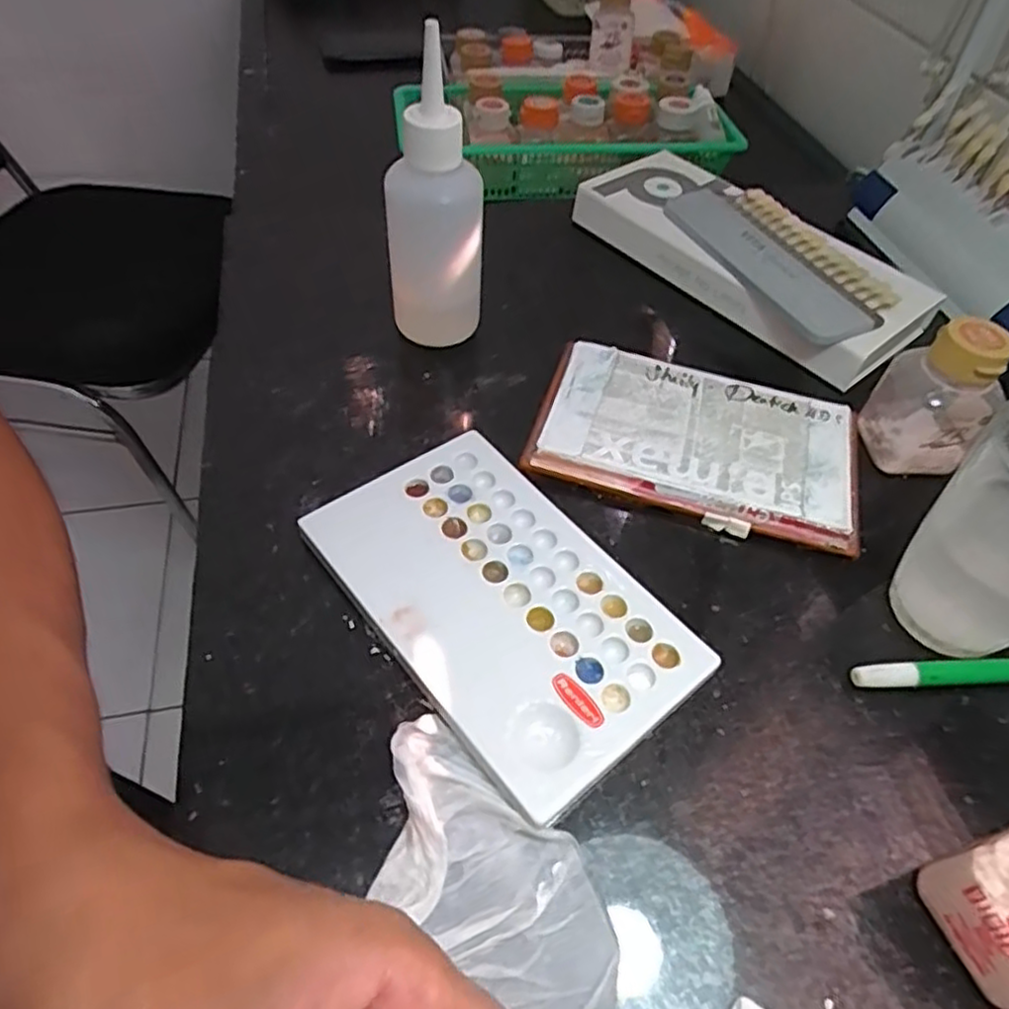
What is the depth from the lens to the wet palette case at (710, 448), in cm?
33.4
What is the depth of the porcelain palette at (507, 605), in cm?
27.6
